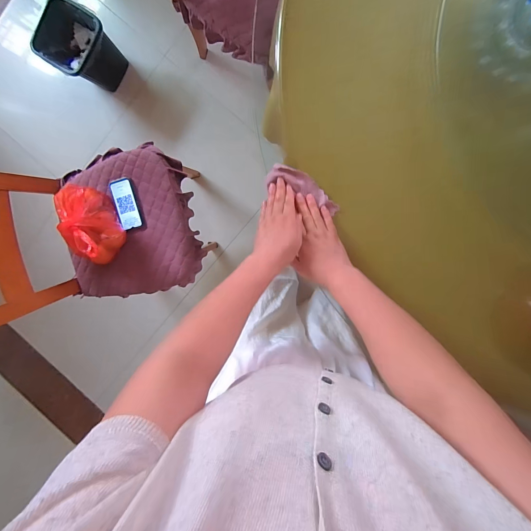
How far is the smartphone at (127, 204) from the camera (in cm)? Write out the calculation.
Edge pixels: (118, 179), (134, 228)
Real span across the line of sight ~ 17.0 cm
Apparent span = sqrt((134 - 118)**2 + (228 - 179)**2) = 52 px
Focal length ~ 280 px
Depth = focal length * real span / apparent span = 280 * 17.0 / 52 = 91.5 cm
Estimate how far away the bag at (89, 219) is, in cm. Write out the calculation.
Edge pixels: (90, 187), (91, 261)
Real span across the line of sight ~ 22.5 cm
Apparent span = sqrt((91 - 90)**2 + (261 - 187)**2) = 74 px
Depth = focal length * real span / apparent span = 280 * 22.5 / 74 = 85.1 cm
